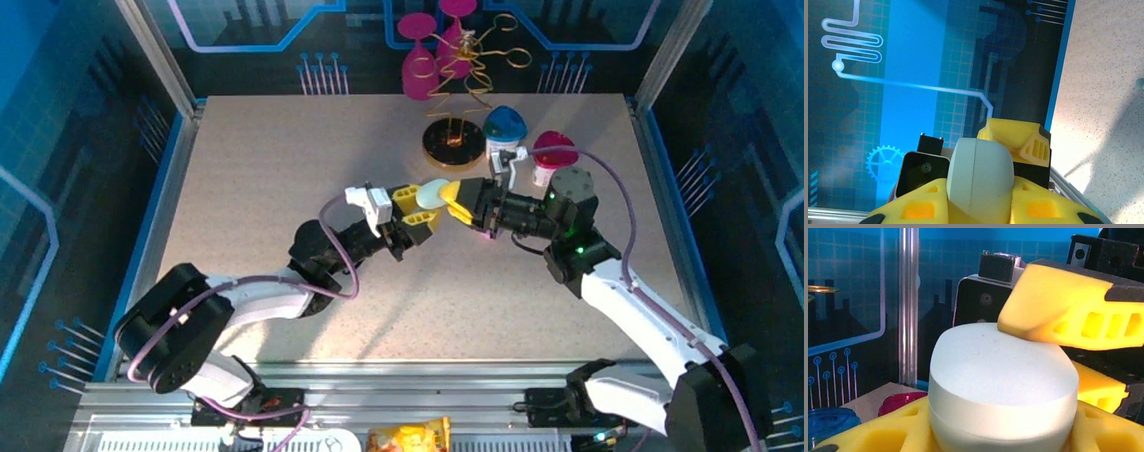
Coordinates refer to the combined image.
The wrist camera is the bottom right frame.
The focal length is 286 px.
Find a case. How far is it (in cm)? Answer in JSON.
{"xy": [997, 408], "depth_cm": 6.5}
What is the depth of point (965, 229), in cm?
73.7
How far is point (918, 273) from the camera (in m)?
0.808
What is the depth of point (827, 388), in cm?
62.8
